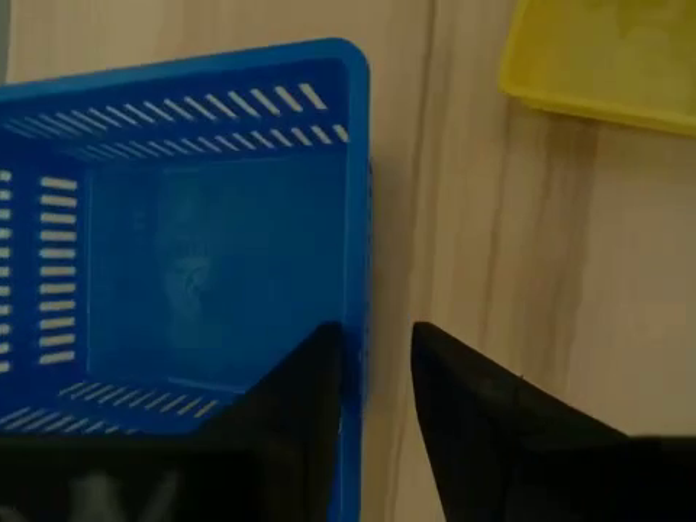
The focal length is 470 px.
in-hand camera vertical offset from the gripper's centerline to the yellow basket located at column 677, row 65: up 3 inches
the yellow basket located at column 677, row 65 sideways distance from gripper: right 7 inches
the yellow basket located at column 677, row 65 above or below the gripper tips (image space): above
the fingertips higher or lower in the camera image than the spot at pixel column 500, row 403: higher
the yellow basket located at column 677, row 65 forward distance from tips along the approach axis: 7 inches
